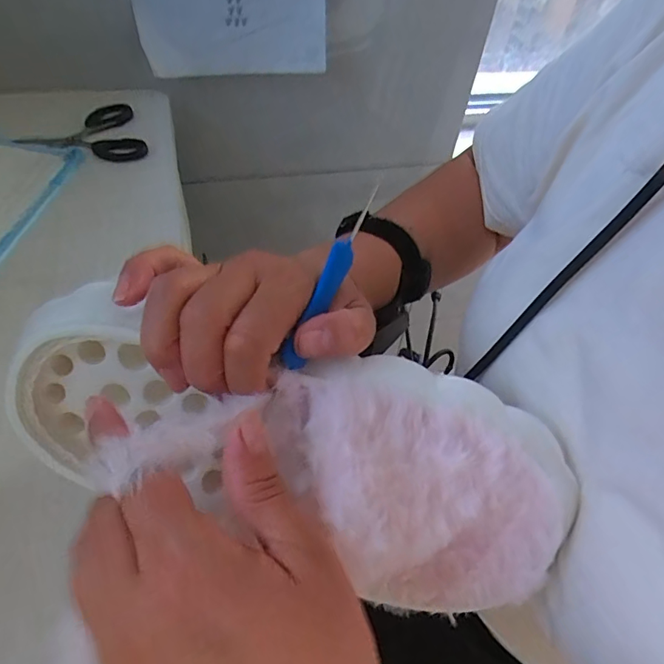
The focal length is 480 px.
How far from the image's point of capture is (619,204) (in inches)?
8.01

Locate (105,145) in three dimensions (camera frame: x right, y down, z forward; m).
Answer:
(-0.227, -0.188, 0.478)

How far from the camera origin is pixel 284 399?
0.680ft

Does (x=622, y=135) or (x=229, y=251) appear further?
(x=229, y=251)

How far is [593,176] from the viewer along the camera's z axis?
0.754ft

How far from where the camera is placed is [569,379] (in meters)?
0.226

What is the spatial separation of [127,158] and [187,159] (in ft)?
0.621

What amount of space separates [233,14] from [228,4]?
0.010 m

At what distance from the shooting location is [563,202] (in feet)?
0.804

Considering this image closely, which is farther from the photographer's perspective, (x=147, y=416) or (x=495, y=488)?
(x=147, y=416)

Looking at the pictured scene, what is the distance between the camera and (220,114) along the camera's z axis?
0.617 metres

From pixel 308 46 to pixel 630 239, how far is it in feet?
1.597

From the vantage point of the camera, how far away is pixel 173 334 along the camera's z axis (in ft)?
0.643

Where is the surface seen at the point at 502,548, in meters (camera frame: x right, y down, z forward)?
(0.077, 0.098, 0.216)

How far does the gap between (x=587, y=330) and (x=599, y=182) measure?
7.1 cm

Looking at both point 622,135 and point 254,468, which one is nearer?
point 254,468

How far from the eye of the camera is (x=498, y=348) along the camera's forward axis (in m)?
0.259

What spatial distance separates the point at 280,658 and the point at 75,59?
0.814 meters

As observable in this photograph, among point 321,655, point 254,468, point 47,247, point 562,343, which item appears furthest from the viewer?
point 47,247

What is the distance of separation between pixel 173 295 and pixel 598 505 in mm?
203

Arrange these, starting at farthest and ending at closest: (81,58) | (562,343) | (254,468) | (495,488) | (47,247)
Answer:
(81,58) > (47,247) > (562,343) > (495,488) > (254,468)

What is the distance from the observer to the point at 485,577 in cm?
21.7

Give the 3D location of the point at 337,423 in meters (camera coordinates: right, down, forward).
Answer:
(0.002, 0.035, 0.184)
